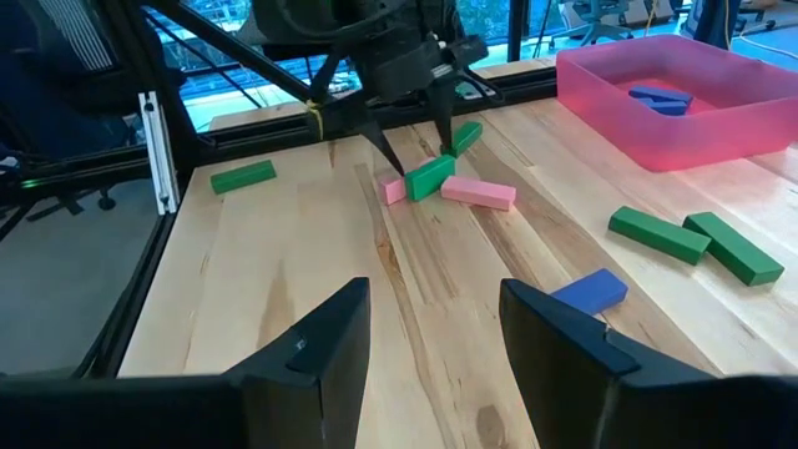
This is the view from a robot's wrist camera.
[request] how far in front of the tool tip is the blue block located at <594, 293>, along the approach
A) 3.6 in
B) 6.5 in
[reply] B
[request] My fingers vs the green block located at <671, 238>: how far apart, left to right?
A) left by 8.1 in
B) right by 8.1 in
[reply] B
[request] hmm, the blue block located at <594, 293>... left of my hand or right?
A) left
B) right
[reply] B
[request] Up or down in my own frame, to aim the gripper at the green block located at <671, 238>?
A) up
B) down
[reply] B
